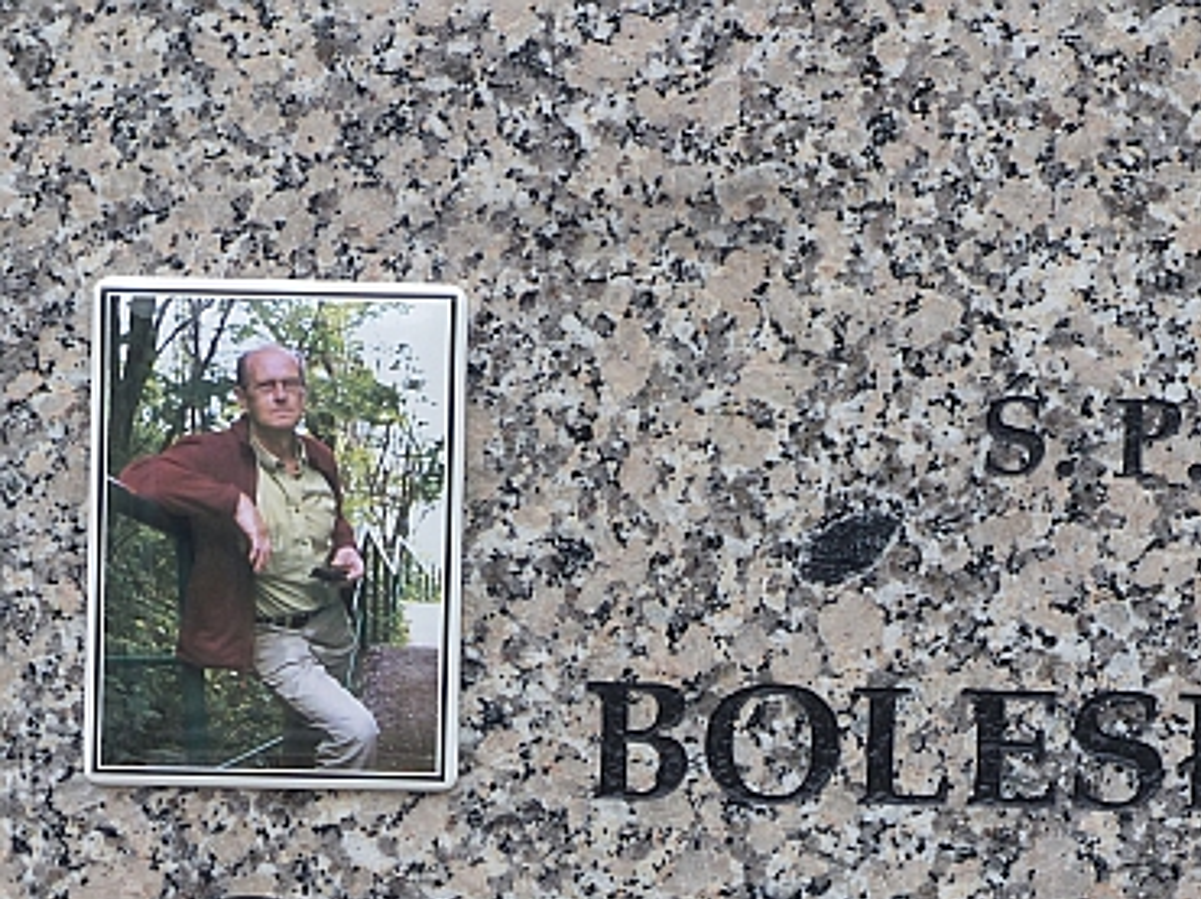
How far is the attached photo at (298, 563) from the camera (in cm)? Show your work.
Edges: (273, 281), (273, 784)
Real size ≈ 14.6 cm
Size in the image = 784 - 281 = 503 px
Focal length ≈ 12910 px
Distance from the camera = focal length · real size / size in the image = 12910 · 14.6 / 503 = 374.7 cm
